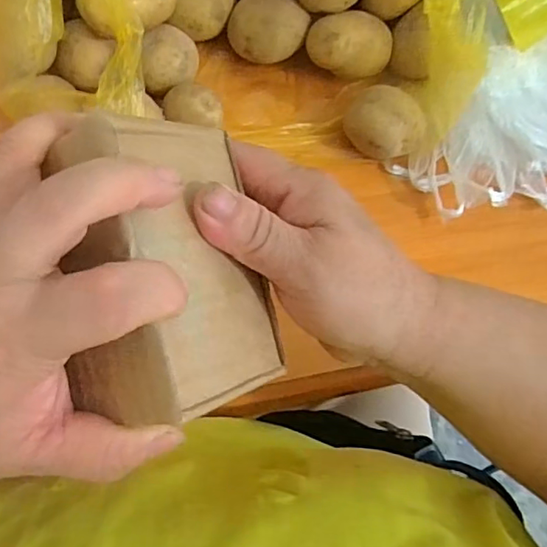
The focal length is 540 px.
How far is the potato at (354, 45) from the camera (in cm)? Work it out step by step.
Edges: (305, 45), (392, 45)
Real span: about 7.3 cm
Span in pixels = 392 - 305 = 87 px
Distance from the camera = focal length * real span / span in pixels = 540 * 7.3 / 87 = 45.3 cm
